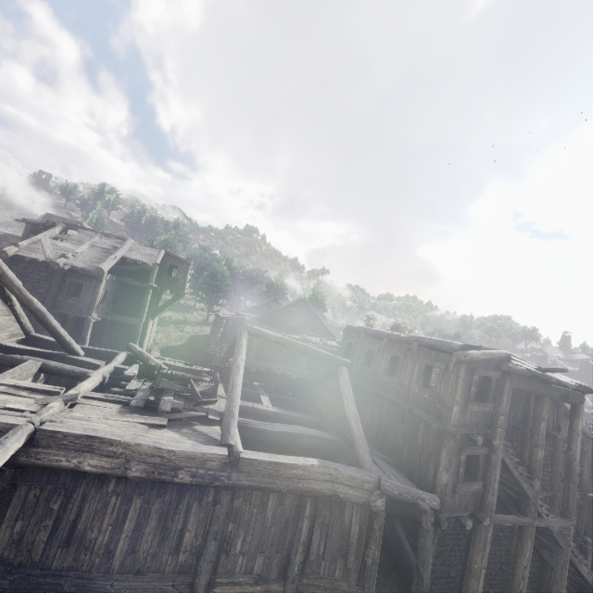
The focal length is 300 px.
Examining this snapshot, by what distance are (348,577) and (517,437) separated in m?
10.9

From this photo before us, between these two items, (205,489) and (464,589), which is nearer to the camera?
(205,489)

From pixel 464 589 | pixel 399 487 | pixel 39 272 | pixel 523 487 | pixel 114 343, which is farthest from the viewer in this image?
pixel 114 343

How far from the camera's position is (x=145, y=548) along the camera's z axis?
23.5 ft

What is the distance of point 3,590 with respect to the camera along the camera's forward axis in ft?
20.8

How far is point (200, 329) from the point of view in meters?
39.3

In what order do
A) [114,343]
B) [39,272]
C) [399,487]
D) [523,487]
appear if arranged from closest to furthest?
[399,487] < [523,487] < [39,272] < [114,343]

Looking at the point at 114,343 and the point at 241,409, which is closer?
the point at 241,409

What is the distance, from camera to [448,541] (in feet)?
41.9

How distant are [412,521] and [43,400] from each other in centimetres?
1506

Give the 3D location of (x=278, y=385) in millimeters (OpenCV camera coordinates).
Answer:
(-1049, 5193, 17219)

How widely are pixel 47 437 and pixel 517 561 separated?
16323 mm

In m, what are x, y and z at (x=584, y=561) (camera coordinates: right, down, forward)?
(11.83, 10.87, 12.19)

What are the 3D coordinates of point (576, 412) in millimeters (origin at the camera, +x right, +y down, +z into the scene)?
(11861, 4921, 12547)

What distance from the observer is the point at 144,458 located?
7281 millimetres

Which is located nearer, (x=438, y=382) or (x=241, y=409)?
(x=438, y=382)

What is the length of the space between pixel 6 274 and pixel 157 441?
8.66m

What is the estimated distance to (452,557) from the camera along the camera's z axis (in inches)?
504

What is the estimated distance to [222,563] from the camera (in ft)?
25.0

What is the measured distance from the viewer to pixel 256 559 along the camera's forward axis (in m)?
7.90

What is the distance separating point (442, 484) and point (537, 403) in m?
5.47

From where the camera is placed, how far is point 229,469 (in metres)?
7.88

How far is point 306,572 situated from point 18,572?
6.76 m
